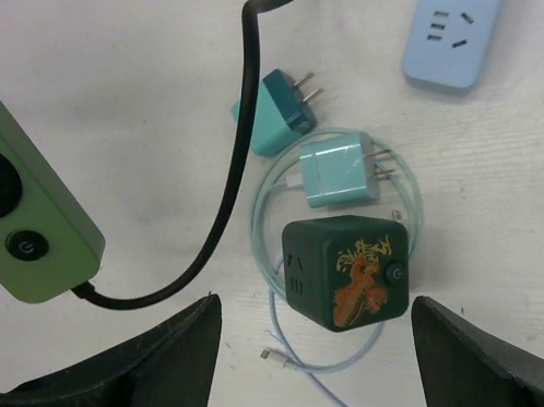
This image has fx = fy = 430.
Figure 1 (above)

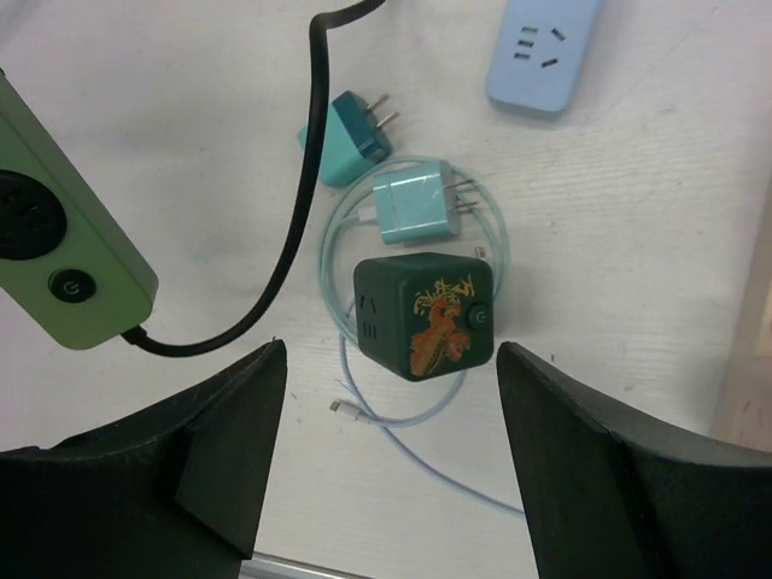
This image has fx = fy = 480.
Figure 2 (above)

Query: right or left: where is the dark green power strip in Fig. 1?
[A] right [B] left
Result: B
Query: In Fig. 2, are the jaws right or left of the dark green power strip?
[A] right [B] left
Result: A
